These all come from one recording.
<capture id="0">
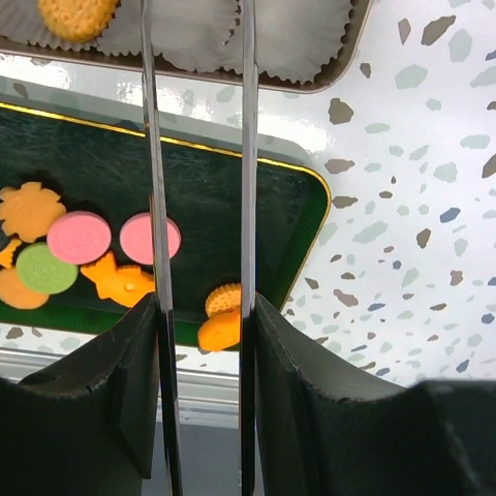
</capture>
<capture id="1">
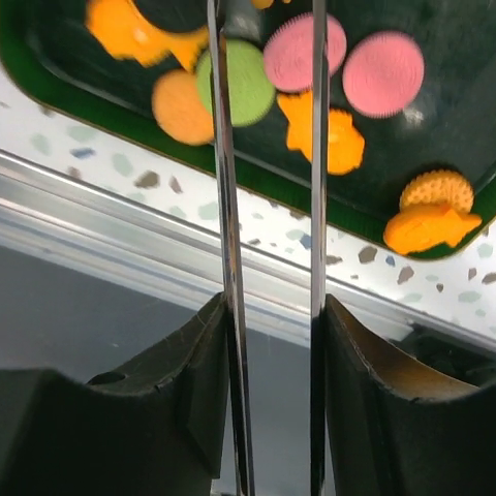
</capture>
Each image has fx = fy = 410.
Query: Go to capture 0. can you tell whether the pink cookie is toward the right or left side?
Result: left
